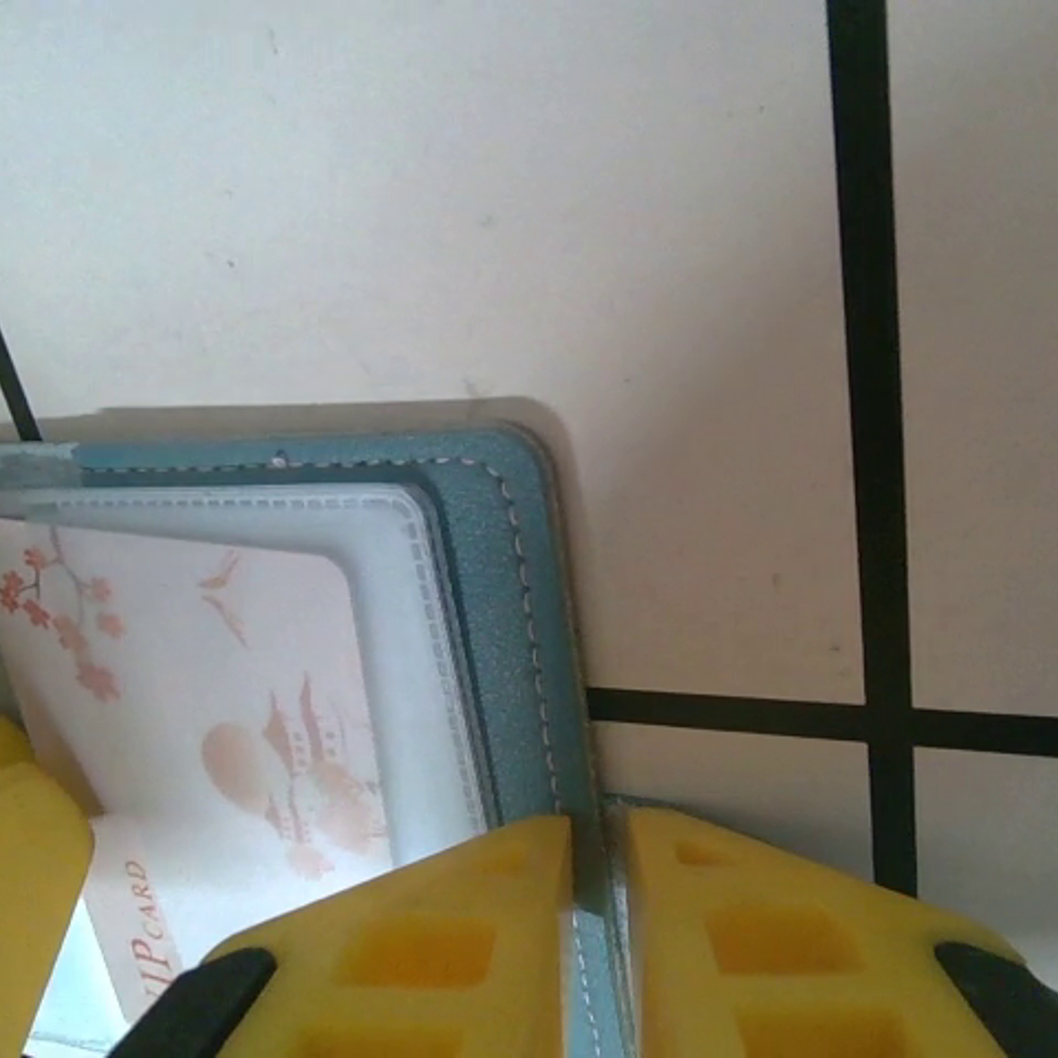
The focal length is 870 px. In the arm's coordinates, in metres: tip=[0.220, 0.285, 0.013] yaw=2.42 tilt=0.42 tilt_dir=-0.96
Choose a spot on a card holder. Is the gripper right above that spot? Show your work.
Card holder: pixel (481, 483)
Going straight down, the gripper lands at: (600, 859)
Error right in the image: about -0.010 m
Error up in the image: about 0.042 m
Image right, in the arm's axes = (cos(yaw), sin(yaw)) = (cos(2.42), sin(2.42)) = (-0.751, 0.661)
Image up, in the arm's axes = (-sin(yaw), cos(yaw)) = (-0.661, -0.751)
Move = error right * image right + error up * image up = -0.010 * (-0.751, 0.661) + 0.042 * (-0.661, -0.751) = (-0.020, -0.038) m
Goal = tip + move = (0.220, 0.285) + (-0.020, -0.038) = (0.200, 0.247) m
Length of the move = sqrt((-0.020)^2 + (-0.038)^2) = 0.043 m
Lined up (within 0.02 m)? 0.043 >= 0.02, so no
